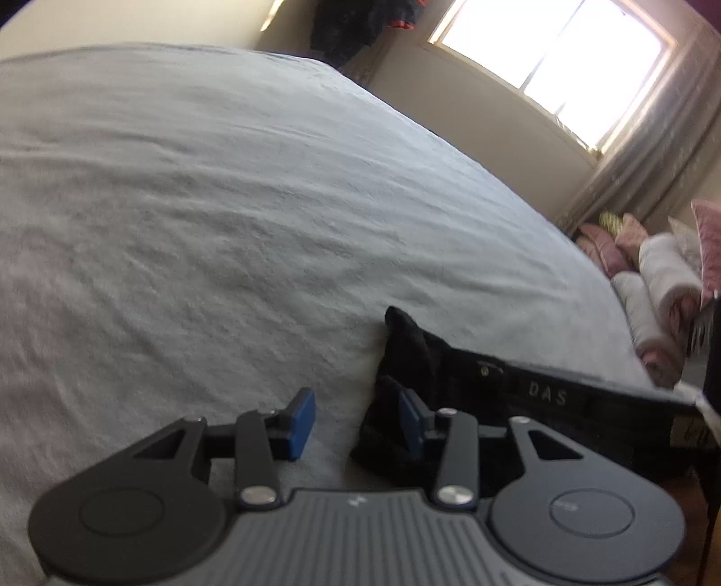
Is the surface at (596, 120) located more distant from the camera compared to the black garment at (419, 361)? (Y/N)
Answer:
Y.
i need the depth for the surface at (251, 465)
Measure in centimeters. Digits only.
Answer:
7.1
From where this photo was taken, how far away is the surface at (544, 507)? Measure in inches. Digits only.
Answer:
2.0
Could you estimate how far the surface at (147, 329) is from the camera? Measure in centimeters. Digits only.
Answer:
14.0
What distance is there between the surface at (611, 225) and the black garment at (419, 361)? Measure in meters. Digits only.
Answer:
1.957
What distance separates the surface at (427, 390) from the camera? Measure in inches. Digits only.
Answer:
7.1
